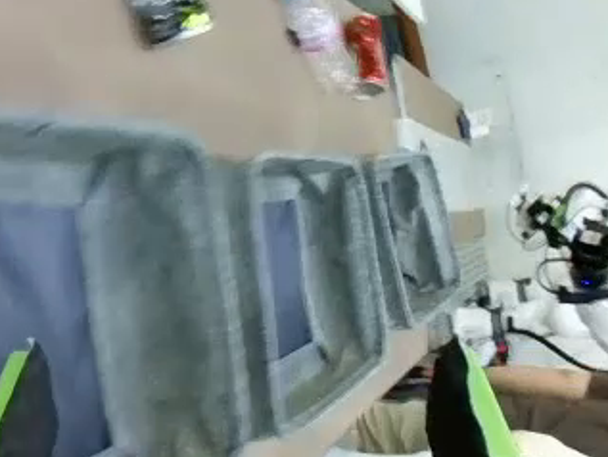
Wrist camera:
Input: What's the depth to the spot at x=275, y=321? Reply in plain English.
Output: The depth of the spot at x=275, y=321 is 68.3 cm.
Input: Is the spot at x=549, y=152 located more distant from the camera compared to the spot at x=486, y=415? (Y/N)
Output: Y
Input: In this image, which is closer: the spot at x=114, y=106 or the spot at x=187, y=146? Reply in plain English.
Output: The spot at x=114, y=106 and the spot at x=187, y=146 differ in depth, and the closer of them is the spot at x=187, y=146.
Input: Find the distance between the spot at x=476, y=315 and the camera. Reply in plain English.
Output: The range from the camera to the spot at x=476, y=315 is 208.1 cm.
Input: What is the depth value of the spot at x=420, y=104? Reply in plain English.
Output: The picture puts the spot at x=420, y=104 at a depth of 226.0 cm.
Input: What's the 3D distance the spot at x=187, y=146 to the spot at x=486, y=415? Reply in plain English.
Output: Measured in 3D, the distance from the spot at x=187, y=146 to the spot at x=486, y=415 is 33.7 cm.
